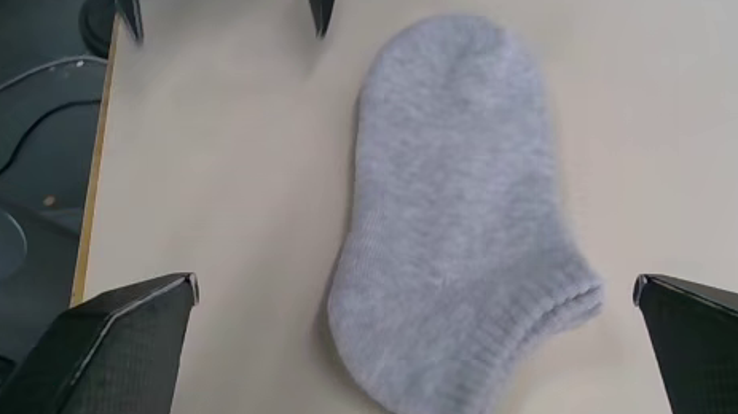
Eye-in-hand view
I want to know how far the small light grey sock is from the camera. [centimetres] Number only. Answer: 20.7
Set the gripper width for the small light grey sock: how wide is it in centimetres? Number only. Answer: 7.9
